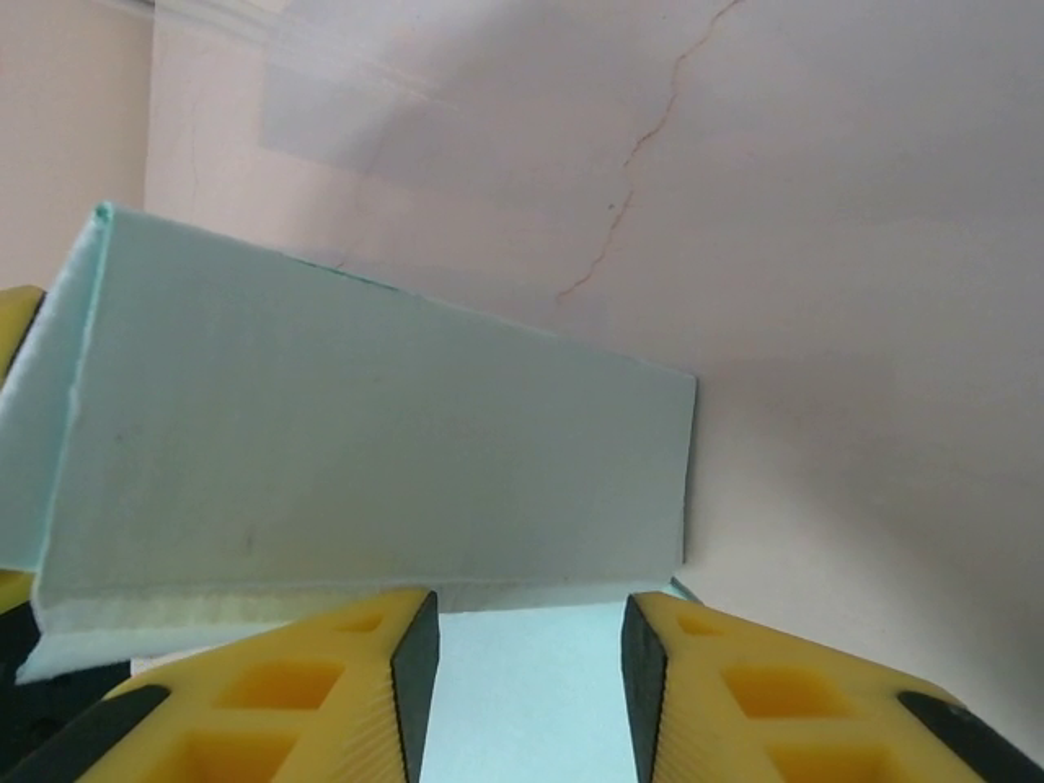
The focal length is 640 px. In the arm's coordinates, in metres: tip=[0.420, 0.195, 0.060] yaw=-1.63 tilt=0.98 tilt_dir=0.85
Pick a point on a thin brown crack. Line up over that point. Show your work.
Thin brown crack: pixel (650, 134)
Spot straight below the gripper: (707, 578)
Error right in the picture ≈ -0.011 m
Error up in the picture ≈ 0.091 m
Picture right, in the arm's axes = (cos(yaw), sin(yaw)) = (cos(-1.63), sin(-1.63)) = (-0.059, -0.998)
Picture up, in the arm's axes = (-sin(yaw), cos(yaw)) = (0.998, -0.059)
Move = error right × picture right + error up × picture up = -0.011 × (-0.059, -0.998) + 0.091 × (0.998, -0.059) = (0.091, 0.006) m
Target = tip + move = (0.420, 0.195) + (0.091, 0.006) = (0.511, 0.201) m
Distance to move = √(0.091² + 0.006²) = 0.091 m
Lined up before the move (within 0.02 m)? 0.091 ≥ 0.02, so no
